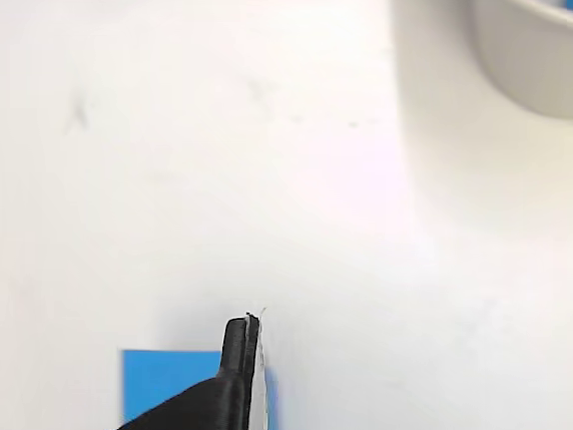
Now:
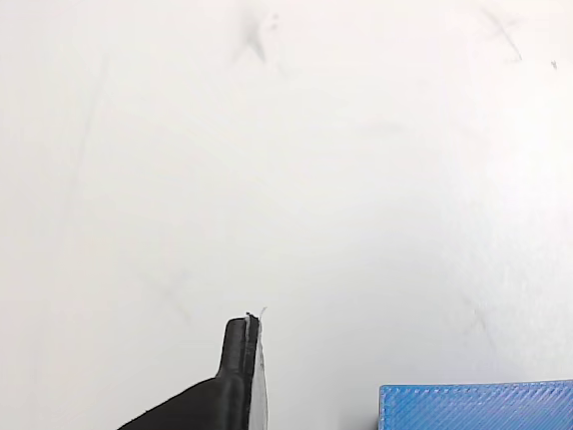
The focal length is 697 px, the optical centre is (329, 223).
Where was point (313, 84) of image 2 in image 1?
[101, 161]
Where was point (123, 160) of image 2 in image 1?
out of view
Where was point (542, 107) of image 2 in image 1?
[258, 166]
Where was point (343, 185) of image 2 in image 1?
[114, 232]
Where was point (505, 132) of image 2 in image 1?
[227, 188]
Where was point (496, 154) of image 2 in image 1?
[218, 205]
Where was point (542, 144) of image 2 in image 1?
[254, 195]
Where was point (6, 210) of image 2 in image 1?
out of view
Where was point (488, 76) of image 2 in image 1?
[220, 146]
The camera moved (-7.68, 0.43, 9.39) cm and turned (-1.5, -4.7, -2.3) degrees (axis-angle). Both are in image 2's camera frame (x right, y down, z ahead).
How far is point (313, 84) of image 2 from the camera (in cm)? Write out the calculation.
In image 1: (101, 161)
Lens distortion: too large to triangulate
Depth ≈ 22.9 cm
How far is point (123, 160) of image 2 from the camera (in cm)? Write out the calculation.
In image 1: out of view, so can't triangulate
Depth ≈ 22.7 cm
